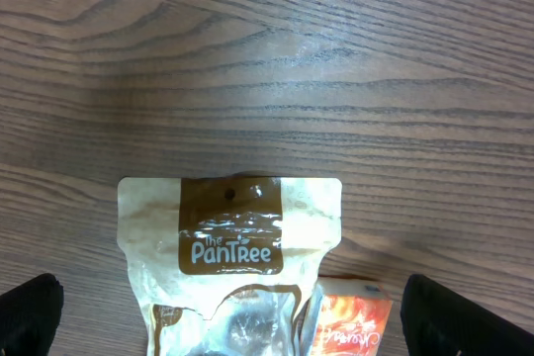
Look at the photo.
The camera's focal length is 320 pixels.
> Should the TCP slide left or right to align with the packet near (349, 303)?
Right
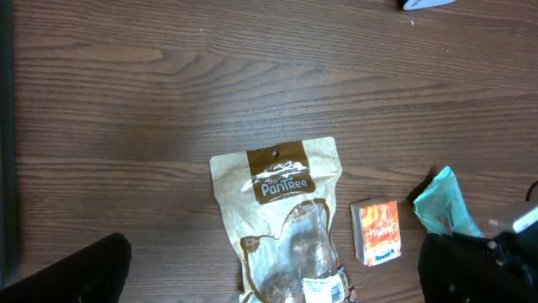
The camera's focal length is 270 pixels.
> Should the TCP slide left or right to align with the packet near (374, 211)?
Right
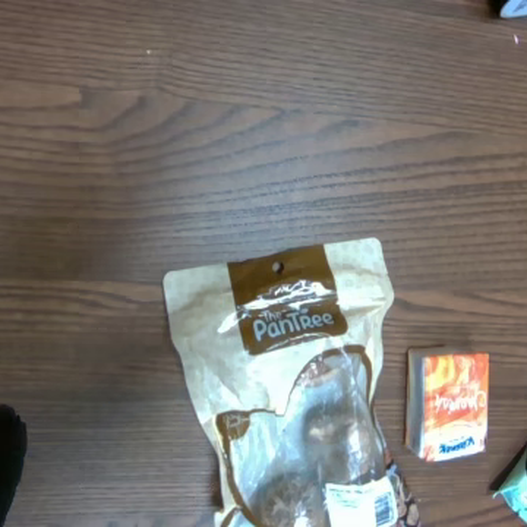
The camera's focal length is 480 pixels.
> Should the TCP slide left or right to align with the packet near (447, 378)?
Right
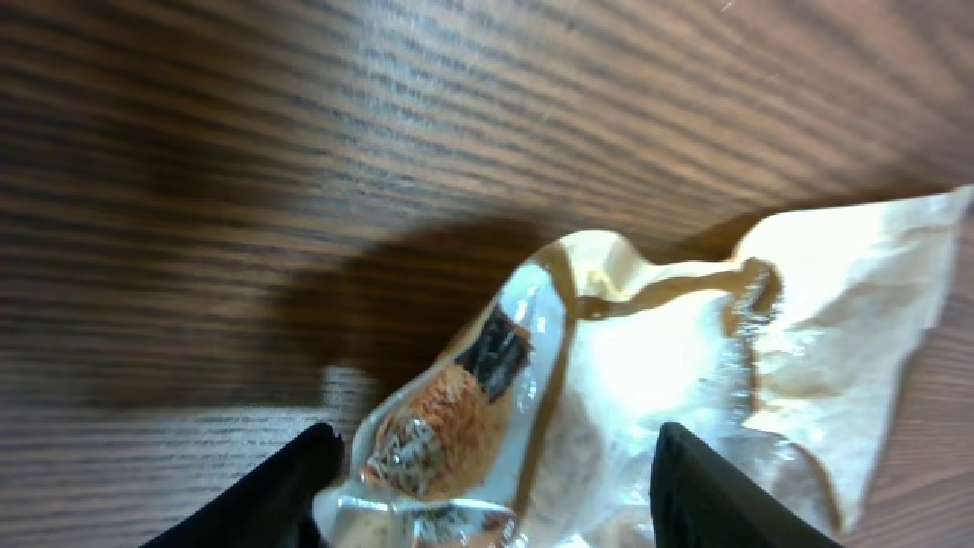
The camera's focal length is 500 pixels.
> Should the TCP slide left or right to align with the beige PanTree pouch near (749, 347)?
Right
